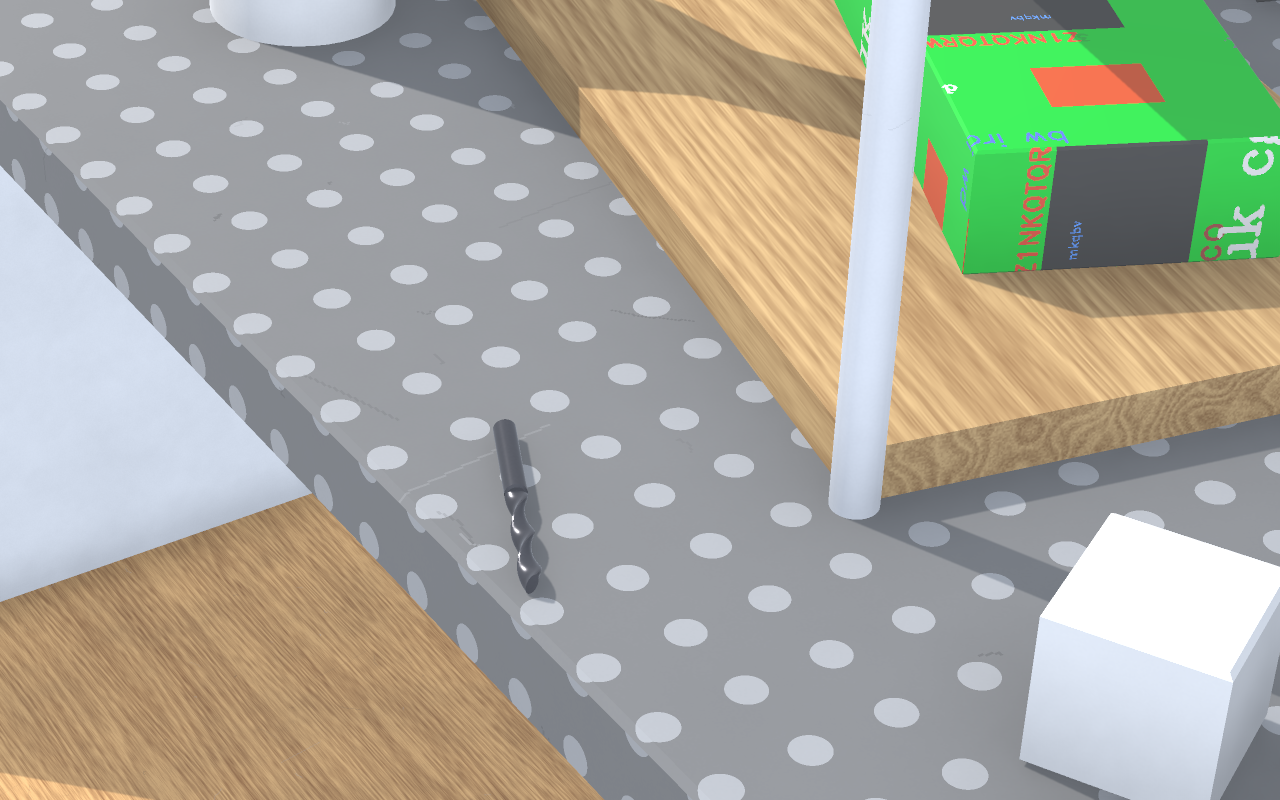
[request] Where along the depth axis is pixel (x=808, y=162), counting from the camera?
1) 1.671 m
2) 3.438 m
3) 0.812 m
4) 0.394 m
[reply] 3
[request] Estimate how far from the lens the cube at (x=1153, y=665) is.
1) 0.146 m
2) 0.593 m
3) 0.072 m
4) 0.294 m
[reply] 2
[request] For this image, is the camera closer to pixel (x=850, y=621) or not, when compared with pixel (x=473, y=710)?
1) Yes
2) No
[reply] 1
